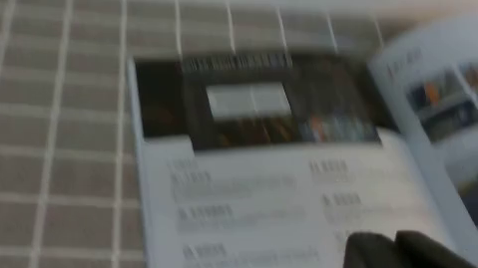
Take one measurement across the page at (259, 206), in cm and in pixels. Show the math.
Real size ≈ 21.7 cm
Endpoints: (143, 217), (426, 191)
Size in the image = √((426 - 143)² + (217 - 191)²) = 284 px
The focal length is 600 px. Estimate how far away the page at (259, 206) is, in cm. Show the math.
Distance = focal length × real size / size in the image = 600 × 21.7 / 284 = 45.8 cm
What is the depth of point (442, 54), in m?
0.517
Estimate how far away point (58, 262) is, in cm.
38.6
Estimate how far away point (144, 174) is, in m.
0.439
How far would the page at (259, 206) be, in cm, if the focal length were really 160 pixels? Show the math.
Distance = focal length × real size / size in the image = 160 × 21.7 / 284 = 12.2 cm
